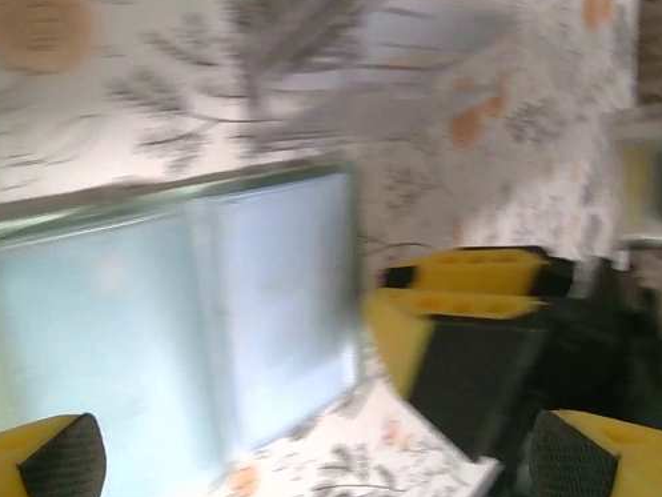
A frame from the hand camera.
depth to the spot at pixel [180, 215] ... 16.6 centimetres
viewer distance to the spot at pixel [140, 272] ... 15.8 centimetres
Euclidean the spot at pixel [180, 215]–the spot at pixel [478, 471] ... 30.0 centimetres
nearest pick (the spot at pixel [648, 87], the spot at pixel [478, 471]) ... the spot at pixel [478, 471]
